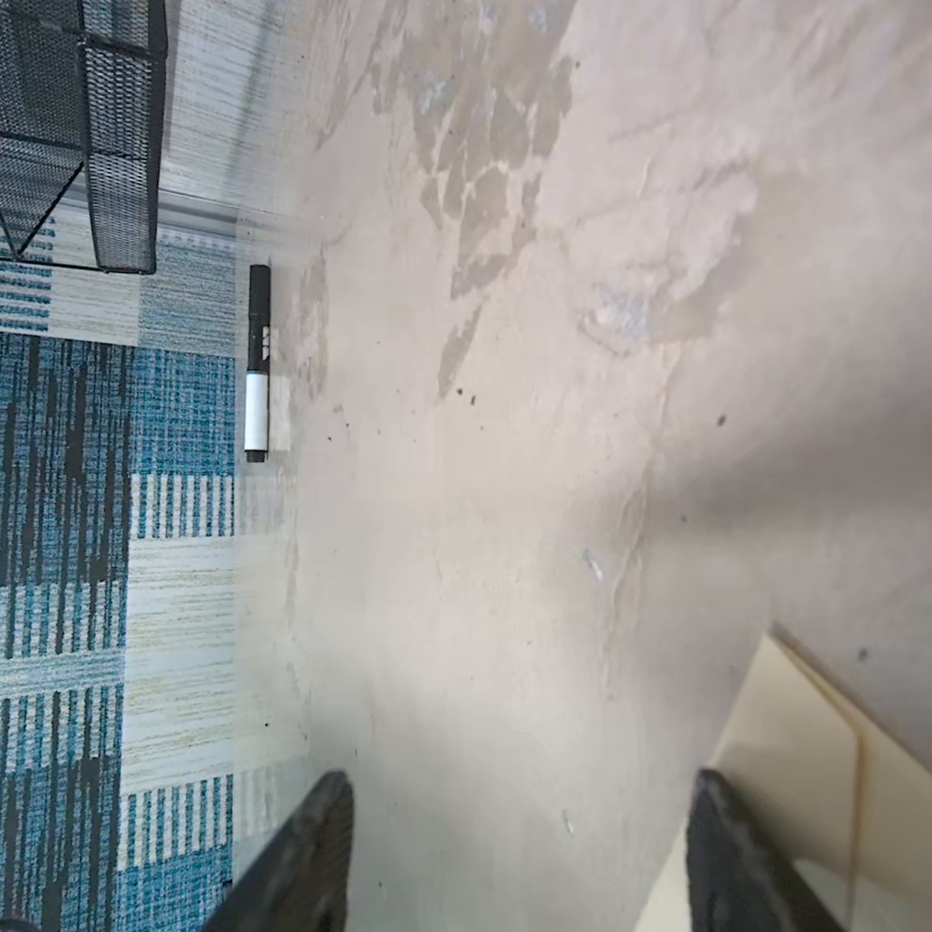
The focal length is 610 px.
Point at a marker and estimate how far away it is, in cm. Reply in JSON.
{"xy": [257, 311], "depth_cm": 48.4}
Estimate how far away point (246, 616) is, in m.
0.567
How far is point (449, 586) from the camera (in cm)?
18.7
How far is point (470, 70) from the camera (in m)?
0.182
